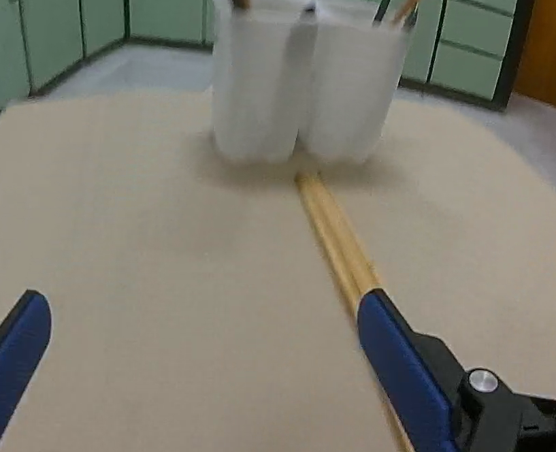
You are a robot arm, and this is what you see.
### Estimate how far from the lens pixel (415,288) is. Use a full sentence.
Looking through the camera, pixel (415,288) is about 24.7 cm away.

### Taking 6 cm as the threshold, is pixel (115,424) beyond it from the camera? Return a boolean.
True

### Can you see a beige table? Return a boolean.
True

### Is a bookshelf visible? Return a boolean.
False

